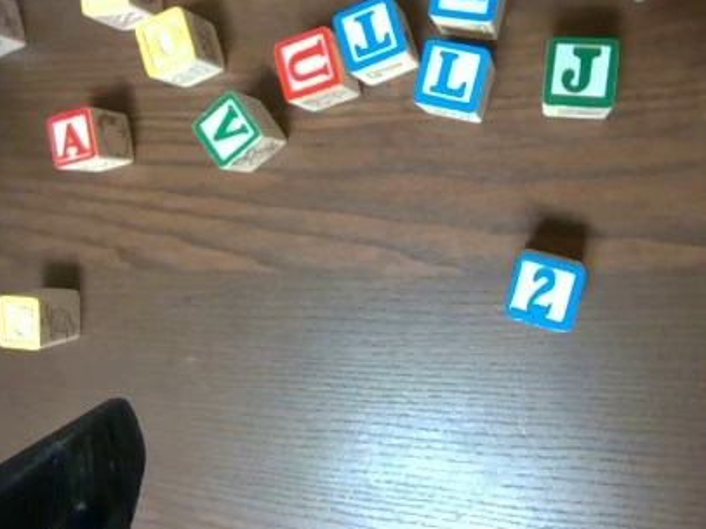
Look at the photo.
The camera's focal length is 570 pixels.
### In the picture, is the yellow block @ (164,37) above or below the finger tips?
above

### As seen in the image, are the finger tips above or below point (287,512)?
above

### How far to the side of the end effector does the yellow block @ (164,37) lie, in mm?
left 129 mm

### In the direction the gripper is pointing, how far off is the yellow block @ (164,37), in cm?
23 cm

